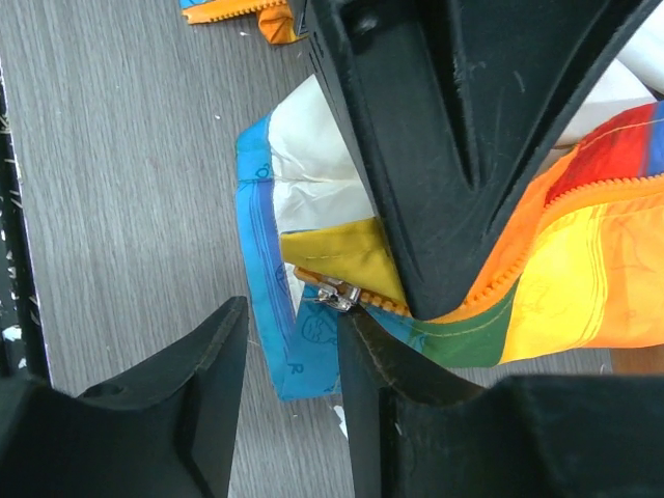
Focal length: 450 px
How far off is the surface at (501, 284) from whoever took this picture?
Maybe 5.3 in.

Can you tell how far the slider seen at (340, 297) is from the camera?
Roughly 5.1 in.

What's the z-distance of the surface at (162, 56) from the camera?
I'd estimate 9.4 in.

